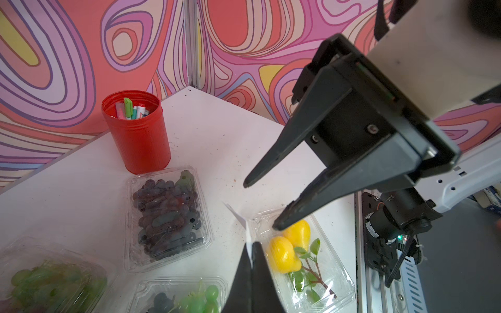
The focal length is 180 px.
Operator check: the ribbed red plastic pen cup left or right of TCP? Left.
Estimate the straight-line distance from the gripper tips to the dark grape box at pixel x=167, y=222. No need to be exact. 0.26 m.
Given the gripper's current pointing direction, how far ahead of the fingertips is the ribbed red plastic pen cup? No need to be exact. 0.28 m.
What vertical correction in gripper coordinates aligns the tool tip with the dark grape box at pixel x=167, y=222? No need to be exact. 0.15 m down.
